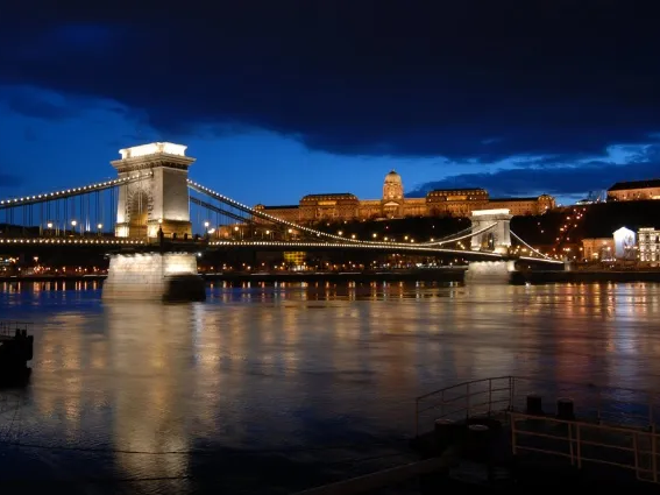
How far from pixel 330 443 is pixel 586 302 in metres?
50.2

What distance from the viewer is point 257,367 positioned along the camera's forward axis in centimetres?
2363

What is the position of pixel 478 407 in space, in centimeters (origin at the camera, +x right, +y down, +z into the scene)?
(297, 318, 1527)

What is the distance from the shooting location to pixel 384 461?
11.8 metres

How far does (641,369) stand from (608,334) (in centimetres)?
1143

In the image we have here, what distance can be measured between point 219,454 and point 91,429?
3.50 metres

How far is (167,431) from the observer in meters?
14.6

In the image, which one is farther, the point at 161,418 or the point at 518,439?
the point at 161,418

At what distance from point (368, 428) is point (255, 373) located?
846cm

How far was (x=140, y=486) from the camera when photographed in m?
11.0

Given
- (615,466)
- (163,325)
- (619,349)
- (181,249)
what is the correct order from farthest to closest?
(181,249), (163,325), (619,349), (615,466)

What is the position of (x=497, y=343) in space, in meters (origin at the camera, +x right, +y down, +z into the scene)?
(6.68, 3.81, 30.51)

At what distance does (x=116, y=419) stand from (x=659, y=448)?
1039 centimetres

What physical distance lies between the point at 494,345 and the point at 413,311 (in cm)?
2119

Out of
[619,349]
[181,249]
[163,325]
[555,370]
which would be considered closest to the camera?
[555,370]

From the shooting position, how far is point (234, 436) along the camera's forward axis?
1422 cm

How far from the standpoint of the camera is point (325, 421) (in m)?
15.3

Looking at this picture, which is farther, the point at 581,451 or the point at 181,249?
the point at 181,249

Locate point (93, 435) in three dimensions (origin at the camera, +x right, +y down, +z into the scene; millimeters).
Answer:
(-4454, 3532, 14382)

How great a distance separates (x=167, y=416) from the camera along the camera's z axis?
16.2m

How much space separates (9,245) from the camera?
1940 inches

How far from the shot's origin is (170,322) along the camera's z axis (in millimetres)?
40954

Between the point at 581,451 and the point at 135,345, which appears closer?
the point at 581,451
